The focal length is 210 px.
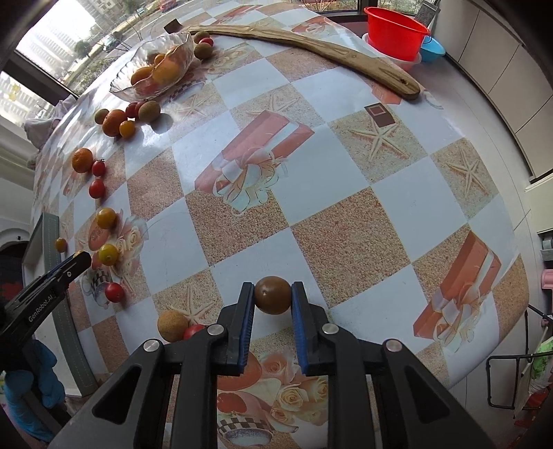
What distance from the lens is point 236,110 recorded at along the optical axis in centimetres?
17.1

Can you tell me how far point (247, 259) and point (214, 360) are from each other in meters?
0.089

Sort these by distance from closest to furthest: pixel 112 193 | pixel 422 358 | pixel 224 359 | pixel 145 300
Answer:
pixel 224 359 → pixel 422 358 → pixel 145 300 → pixel 112 193

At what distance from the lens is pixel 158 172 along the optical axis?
0.178 m

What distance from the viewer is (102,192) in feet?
0.616

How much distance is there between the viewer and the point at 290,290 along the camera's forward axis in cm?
11.6

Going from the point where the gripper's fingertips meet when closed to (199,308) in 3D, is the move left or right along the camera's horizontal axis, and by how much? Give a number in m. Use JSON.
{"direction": "left", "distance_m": 0.056}

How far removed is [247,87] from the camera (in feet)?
0.572

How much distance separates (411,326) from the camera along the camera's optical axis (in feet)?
0.374

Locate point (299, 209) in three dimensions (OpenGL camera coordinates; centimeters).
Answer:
(2.0, 1.8, -14.6)

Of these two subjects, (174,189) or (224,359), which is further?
(174,189)

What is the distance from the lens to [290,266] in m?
0.141

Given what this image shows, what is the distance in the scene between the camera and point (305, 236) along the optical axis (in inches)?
5.60

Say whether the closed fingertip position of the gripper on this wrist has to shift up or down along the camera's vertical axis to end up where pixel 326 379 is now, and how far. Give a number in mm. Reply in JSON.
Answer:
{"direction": "down", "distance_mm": 63}

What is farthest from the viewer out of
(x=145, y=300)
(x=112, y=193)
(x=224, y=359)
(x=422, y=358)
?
(x=112, y=193)

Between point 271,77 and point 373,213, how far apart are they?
0.166 metres

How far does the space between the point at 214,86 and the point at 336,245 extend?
205 mm

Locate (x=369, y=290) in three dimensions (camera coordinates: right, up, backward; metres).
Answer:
(0.066, -0.036, -0.127)

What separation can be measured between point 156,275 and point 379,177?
0.640 ft

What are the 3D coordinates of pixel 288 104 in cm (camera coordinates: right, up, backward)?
(1.5, 11.6, -16.2)

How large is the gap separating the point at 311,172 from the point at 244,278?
9.1 cm

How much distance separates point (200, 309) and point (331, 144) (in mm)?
161

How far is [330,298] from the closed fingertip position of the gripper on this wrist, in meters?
0.038

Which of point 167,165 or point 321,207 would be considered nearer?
point 321,207

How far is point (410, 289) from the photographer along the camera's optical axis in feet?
0.392

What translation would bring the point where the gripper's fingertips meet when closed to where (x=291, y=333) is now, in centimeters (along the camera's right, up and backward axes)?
(1.3, -3.0, -0.3)
